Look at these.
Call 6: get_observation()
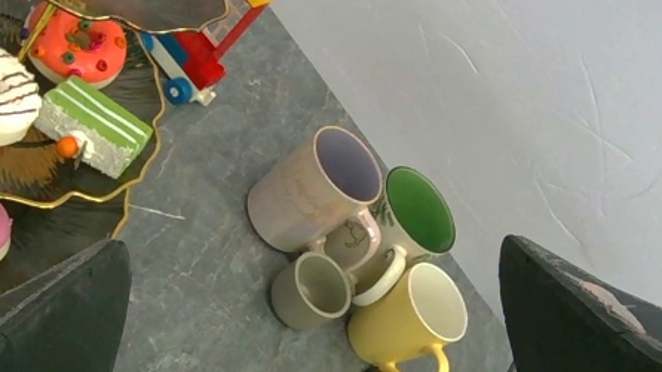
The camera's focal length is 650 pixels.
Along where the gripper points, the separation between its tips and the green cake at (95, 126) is 0.20 m.
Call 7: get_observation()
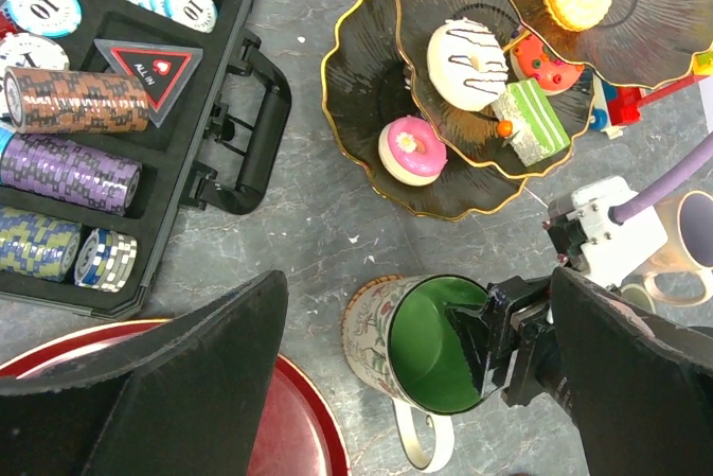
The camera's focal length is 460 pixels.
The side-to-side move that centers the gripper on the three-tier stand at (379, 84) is 0.04 m left.
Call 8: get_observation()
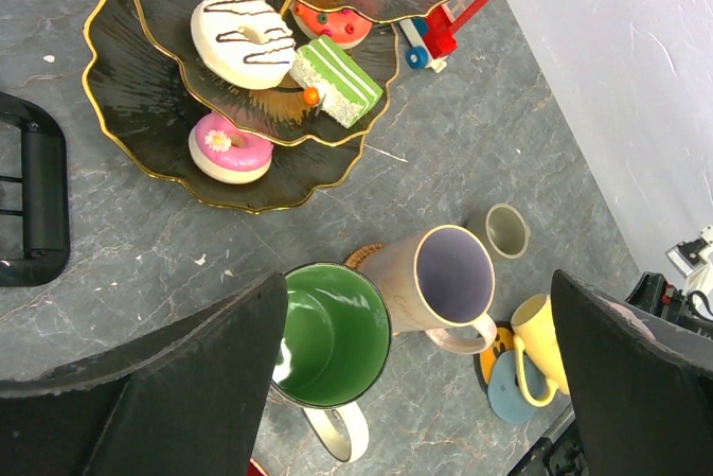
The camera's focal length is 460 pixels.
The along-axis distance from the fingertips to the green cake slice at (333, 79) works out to 0.22 m.
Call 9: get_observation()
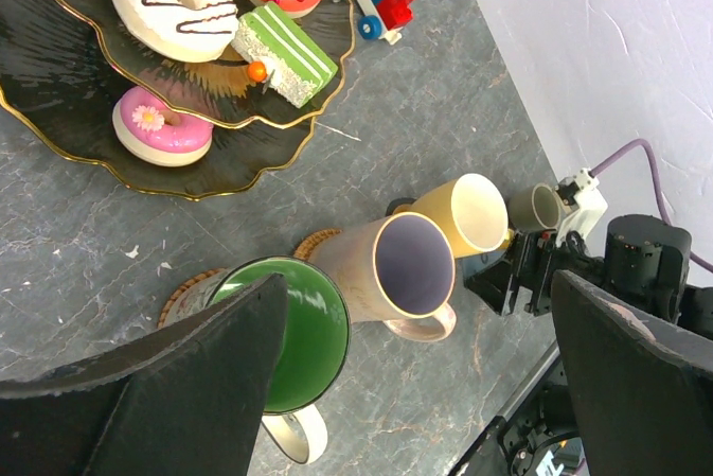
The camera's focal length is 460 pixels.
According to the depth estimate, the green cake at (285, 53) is 0.30 m from the camera.
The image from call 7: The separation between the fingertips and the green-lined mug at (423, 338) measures 0.29 m.
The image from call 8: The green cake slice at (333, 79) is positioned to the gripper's left.
